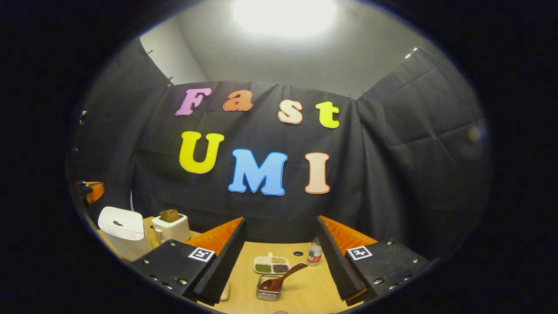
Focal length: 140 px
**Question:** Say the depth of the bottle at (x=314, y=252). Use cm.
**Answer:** I'd estimate 44.1 centimeters.

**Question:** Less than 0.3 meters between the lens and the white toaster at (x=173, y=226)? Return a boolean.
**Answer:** false

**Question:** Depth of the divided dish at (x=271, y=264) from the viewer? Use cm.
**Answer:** Around 44.2 centimeters.

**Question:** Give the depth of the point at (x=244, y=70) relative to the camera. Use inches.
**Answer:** Maybe 85.5 inches.

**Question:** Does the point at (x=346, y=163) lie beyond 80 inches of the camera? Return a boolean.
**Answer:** false

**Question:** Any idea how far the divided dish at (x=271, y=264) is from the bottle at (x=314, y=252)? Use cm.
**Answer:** My estimate is 19.7 centimeters.

